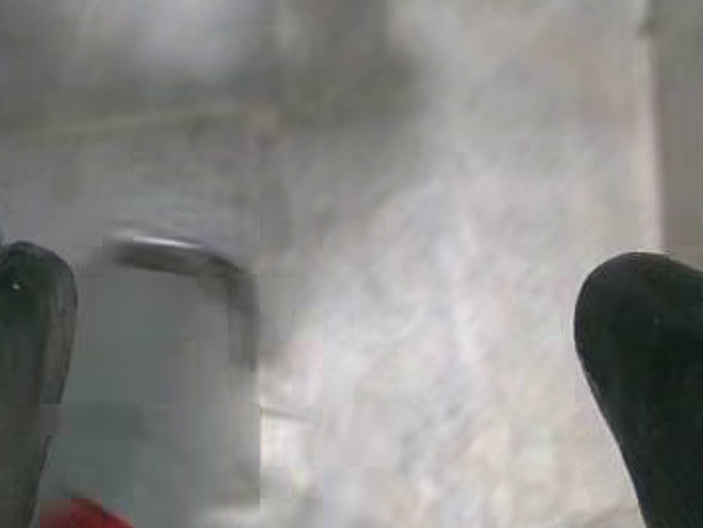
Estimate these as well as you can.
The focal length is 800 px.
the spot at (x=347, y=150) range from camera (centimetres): 64.0
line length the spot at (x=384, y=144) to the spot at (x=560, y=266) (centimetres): 17.1
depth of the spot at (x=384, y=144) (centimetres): 64.3
